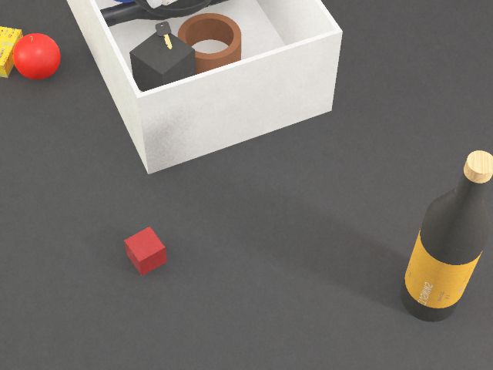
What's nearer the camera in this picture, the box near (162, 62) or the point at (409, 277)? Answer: point at (409, 277)
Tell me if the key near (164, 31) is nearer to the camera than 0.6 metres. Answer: no
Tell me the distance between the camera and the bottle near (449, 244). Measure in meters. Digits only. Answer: 0.97
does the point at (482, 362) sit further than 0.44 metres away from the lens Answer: yes
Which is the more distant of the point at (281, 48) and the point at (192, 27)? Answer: point at (192, 27)
